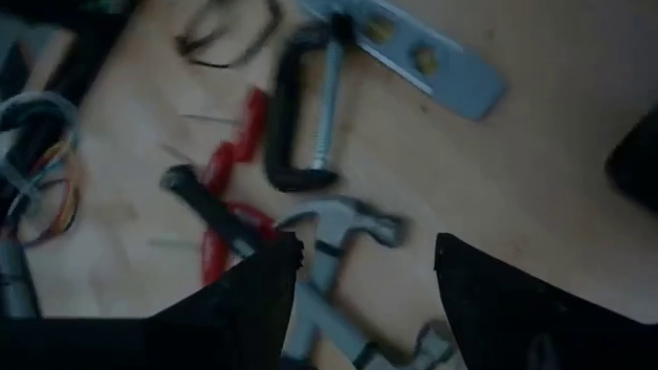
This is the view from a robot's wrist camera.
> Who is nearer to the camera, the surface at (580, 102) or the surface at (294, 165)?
the surface at (580, 102)
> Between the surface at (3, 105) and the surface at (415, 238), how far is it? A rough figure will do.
approx. 0.61 meters
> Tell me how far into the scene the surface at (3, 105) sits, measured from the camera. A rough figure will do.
approx. 0.50 meters
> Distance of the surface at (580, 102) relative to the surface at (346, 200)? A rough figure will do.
approx. 0.17 meters
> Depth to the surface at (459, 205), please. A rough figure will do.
approx. 0.24 meters
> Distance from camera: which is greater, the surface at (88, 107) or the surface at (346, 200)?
the surface at (88, 107)
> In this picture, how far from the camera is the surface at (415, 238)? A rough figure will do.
approx. 0.25 meters
